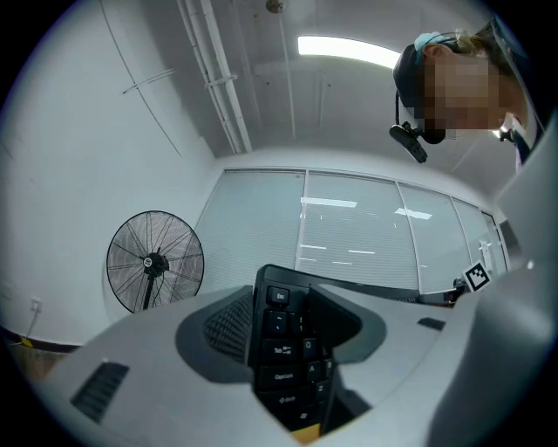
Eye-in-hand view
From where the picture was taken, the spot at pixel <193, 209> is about 123 cm away.
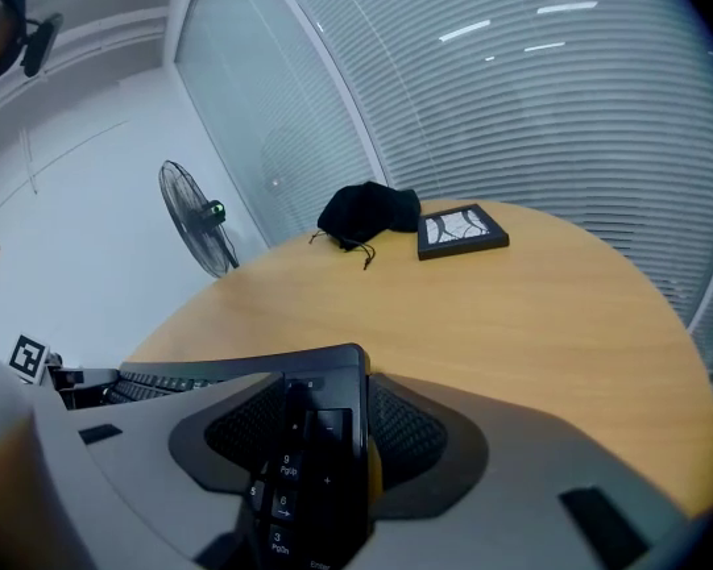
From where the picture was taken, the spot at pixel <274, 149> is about 77 cm away.
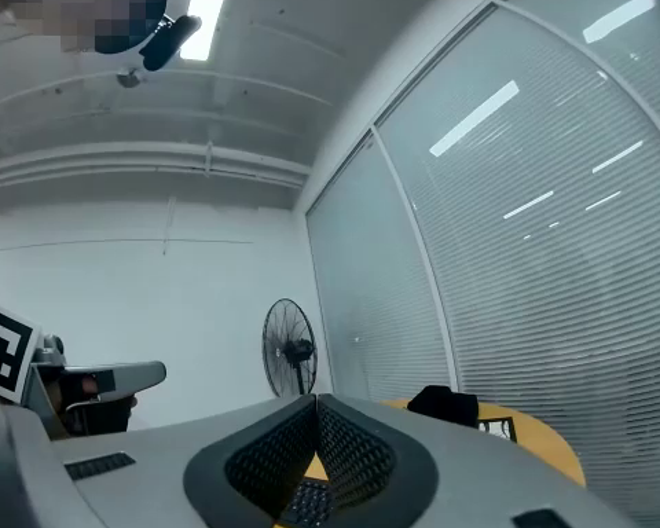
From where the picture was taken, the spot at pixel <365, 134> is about 136 cm away.
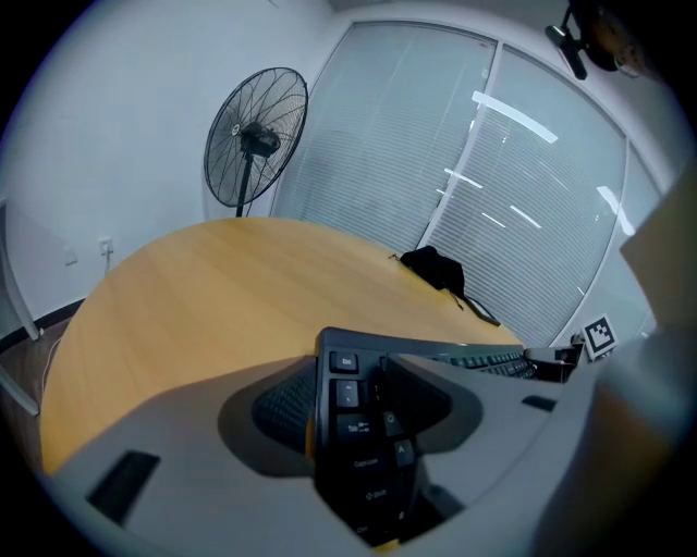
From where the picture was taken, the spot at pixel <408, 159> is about 71 cm away.
